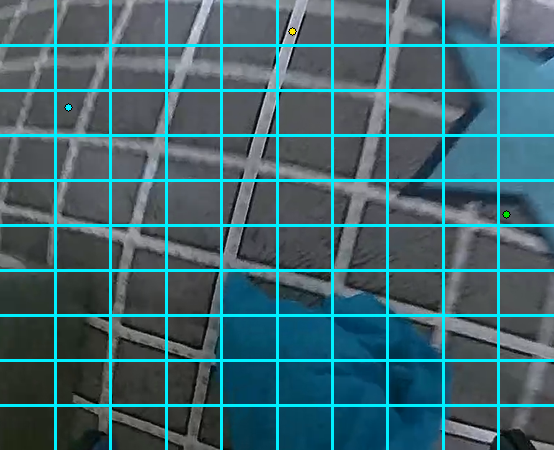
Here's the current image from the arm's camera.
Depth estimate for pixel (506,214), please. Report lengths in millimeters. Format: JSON {"estimate_mm": 151}
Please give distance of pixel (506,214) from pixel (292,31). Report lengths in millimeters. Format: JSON {"estimate_mm": 113}
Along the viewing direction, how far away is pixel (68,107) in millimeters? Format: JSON {"estimate_mm": 190}
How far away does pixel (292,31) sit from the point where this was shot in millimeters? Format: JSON {"estimate_mm": 175}
